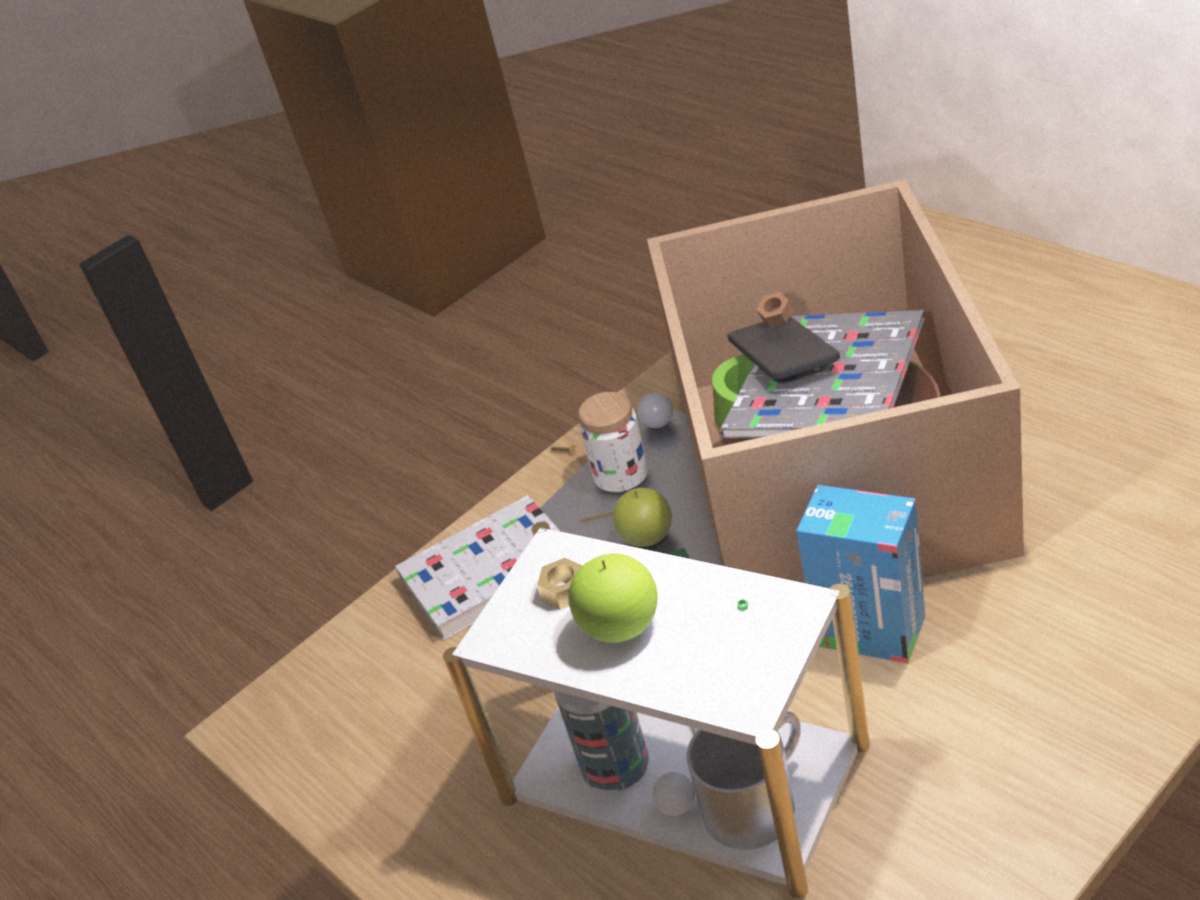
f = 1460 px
the book at <834, 384> camera distance (centimetres): 149
the mug at <733, 770> z-depth (centimetres): 133
the spot at <398, 775> camera distance (centimetres): 143
depth to the box at <868, 563> (centimetres): 134
camera depth of the spot at <702, 375> (centimetres): 178
viewer distance to the spot at <641, 519> (centimetres): 156
measured depth of the can at <604, 742> (centimetres): 130
